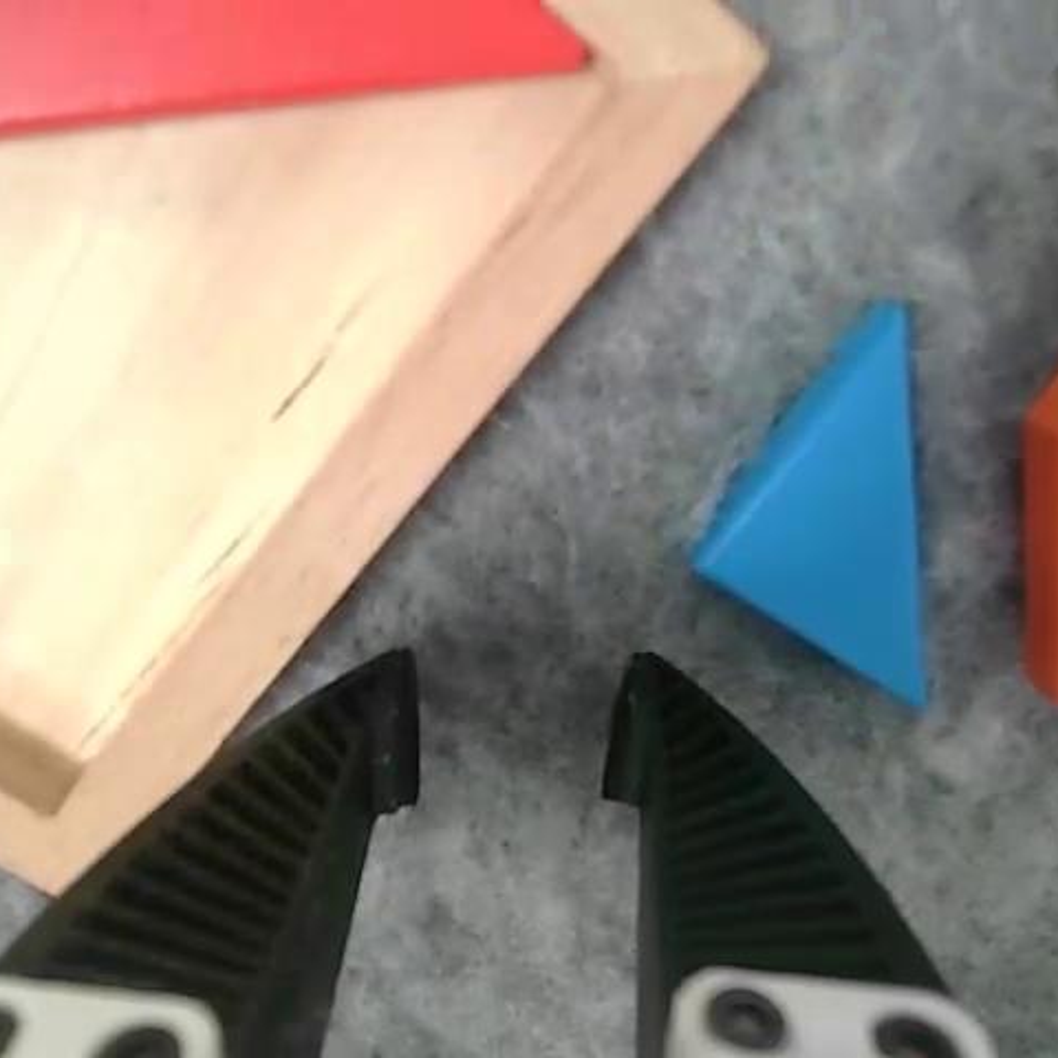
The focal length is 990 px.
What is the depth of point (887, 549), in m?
0.109
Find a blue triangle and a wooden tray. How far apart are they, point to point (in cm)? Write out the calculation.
Blue triangle: at (814, 538), depth ≈ 10.8 cm
Wooden tray: at (113, 391), depth ≈ 10.6 cm
Difference across the image ≈ 7.7 cm
Depth difference = 10.8 - 10.6 = 0.2 cm
Distance = √(difference across the image² + depth difference²) = √(7.7² + 0.2²) = 7.7 cm
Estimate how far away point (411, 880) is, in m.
0.130
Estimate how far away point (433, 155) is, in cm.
10.0
